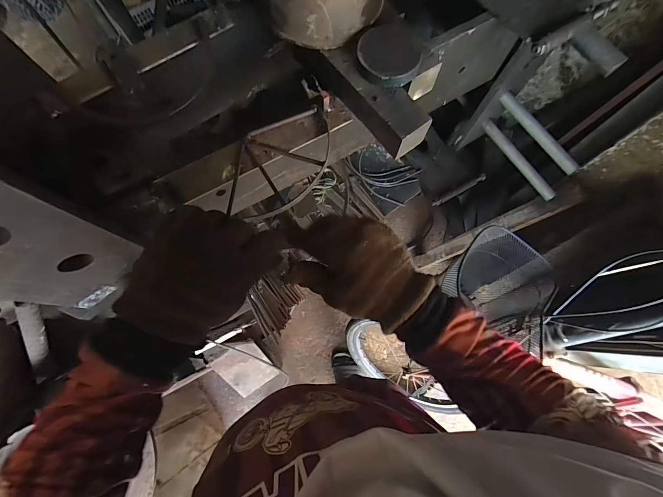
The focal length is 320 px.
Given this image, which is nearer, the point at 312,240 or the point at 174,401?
the point at 312,240

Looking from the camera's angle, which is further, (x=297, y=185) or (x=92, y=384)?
(x=297, y=185)

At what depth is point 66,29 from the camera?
5.326 feet

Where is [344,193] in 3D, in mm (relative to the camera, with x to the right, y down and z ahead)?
(42, -177, 1023)

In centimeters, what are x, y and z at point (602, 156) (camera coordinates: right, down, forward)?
(66.7, -22.6, 79.0)

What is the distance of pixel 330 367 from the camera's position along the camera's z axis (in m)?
1.26

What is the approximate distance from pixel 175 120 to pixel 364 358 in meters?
0.98

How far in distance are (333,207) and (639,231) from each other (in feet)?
2.55

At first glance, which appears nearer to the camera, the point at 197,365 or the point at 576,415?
the point at 576,415

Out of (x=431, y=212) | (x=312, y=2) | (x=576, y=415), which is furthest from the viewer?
(x=431, y=212)

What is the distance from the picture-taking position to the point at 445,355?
311 millimetres

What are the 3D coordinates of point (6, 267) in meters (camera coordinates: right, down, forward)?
(-0.294, 0.017, 0.290)

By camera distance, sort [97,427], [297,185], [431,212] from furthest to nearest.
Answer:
[431,212], [297,185], [97,427]

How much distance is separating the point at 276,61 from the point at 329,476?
666mm

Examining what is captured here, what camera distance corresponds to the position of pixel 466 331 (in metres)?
0.31

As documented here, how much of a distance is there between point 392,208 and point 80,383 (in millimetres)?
893

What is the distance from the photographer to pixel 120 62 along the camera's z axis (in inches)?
17.74

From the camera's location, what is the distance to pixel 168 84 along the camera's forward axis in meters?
0.51

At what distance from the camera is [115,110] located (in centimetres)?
49.2

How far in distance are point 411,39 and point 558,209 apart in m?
0.72

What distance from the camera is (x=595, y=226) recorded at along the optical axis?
85.6cm

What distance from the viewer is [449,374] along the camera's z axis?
12.54 inches

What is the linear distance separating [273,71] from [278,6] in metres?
0.27
